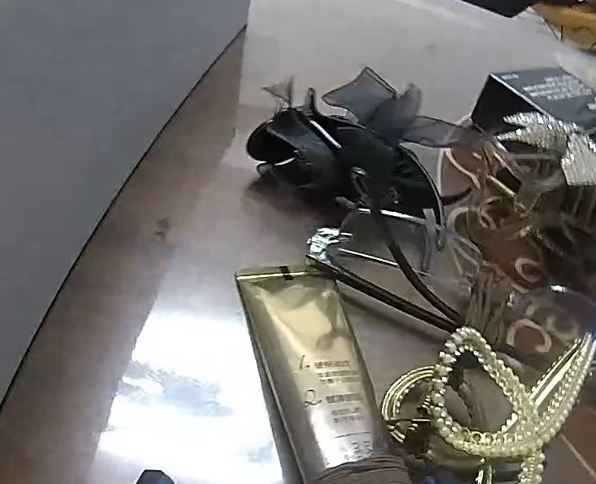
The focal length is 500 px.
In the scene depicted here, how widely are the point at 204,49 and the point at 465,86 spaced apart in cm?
16.8

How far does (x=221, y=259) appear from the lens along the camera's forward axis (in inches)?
6.80

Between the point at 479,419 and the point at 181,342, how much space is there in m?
0.091

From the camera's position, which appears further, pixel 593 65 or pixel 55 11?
pixel 593 65

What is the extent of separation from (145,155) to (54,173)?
77 millimetres

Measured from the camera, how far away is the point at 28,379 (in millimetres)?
130

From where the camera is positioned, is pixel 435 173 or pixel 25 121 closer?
pixel 25 121

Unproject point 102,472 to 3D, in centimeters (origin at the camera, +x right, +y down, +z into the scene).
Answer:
(-5.3, 5.9, 11.6)

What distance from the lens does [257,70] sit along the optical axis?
272 millimetres

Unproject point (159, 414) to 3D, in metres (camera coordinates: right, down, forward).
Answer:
(-0.039, 0.047, 0.130)

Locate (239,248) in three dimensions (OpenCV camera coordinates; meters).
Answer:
(-0.021, 0.002, 0.177)

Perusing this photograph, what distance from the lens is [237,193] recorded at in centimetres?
19.7

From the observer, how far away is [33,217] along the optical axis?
0.414 feet

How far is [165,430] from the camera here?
0.417 ft

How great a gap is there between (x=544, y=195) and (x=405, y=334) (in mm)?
77

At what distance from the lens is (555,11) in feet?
5.105

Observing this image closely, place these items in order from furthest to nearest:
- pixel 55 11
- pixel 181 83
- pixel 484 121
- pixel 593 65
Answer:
1. pixel 593 65
2. pixel 484 121
3. pixel 181 83
4. pixel 55 11

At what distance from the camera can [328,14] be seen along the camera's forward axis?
1.173 ft

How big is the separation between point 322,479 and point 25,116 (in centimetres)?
11.7

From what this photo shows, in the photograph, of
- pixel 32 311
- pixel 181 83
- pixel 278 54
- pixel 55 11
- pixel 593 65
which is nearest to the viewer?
pixel 55 11

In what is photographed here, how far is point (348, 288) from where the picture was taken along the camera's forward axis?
0.565 feet

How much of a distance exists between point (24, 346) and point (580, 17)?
1972 mm

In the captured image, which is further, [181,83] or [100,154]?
[181,83]
